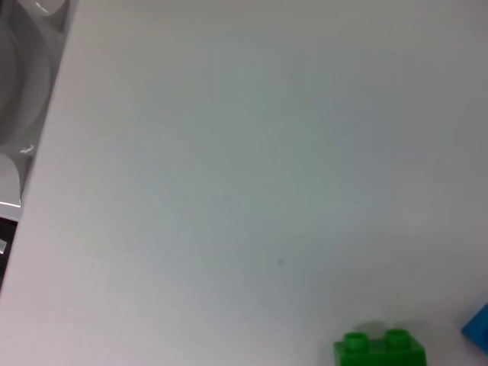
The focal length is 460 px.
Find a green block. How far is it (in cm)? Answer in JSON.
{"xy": [380, 351], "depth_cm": 16.8}
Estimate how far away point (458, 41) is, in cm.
18.0
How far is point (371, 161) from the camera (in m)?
0.181
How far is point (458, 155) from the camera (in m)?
0.180
